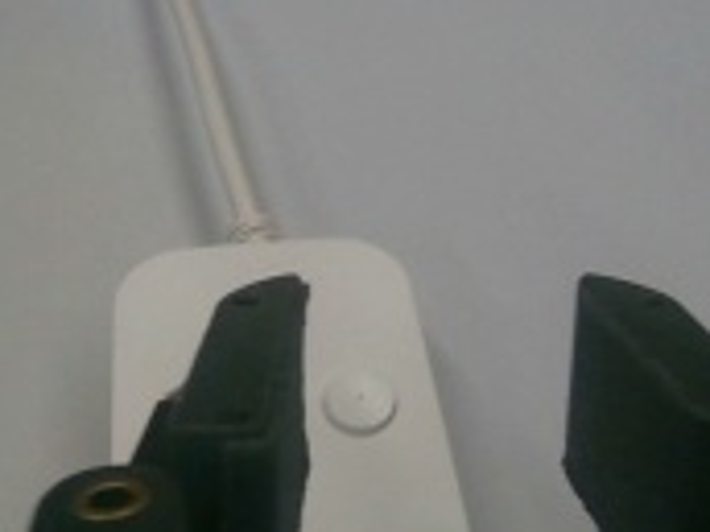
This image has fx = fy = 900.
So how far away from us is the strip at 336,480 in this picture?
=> 17.5 cm.
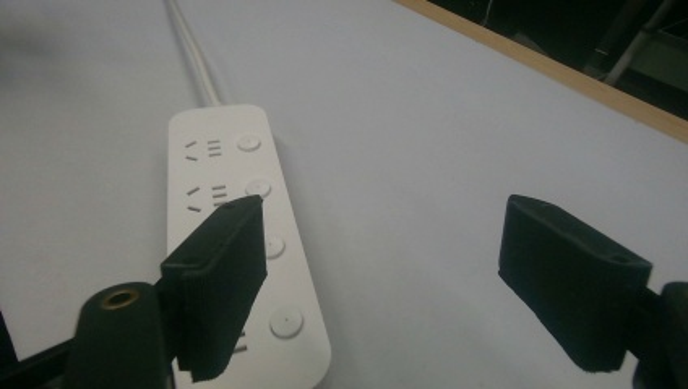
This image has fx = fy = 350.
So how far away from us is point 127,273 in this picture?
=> 20.2 cm.
